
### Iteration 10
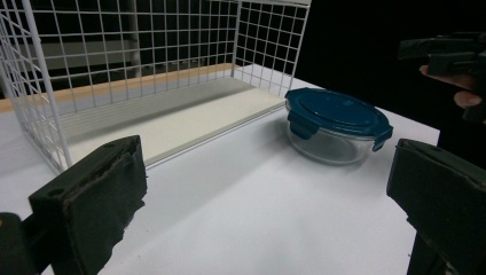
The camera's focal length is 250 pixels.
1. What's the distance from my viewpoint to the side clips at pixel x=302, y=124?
Somewhere near 0.330 meters.

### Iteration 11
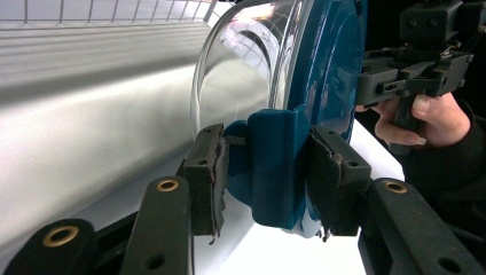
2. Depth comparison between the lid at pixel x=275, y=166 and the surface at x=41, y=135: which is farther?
The surface at x=41, y=135 lies farther out.
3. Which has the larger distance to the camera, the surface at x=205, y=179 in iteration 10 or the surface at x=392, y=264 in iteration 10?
My answer is the surface at x=205, y=179 in iteration 10.

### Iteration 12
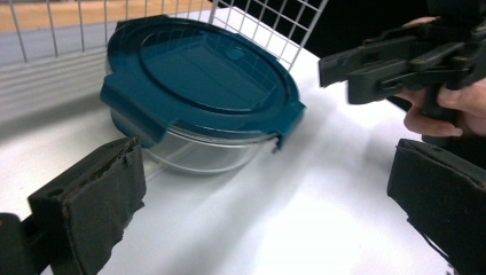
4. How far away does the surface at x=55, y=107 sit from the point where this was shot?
0.200 meters or so.
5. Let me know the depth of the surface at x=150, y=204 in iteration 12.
Roughly 0.187 meters from the viewpoint.
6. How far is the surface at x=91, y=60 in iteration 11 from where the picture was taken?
Somewhere near 0.214 meters.
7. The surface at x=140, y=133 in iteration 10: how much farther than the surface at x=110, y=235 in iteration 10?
Close to 0.264 meters.
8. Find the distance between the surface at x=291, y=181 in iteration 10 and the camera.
It's 0.312 meters away.
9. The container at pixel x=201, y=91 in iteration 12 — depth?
Close to 0.182 meters.
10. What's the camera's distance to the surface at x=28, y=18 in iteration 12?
I'd estimate 0.267 meters.
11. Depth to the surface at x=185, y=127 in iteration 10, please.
Around 0.362 meters.
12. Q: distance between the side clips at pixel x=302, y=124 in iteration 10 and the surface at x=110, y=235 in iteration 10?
0.290 meters
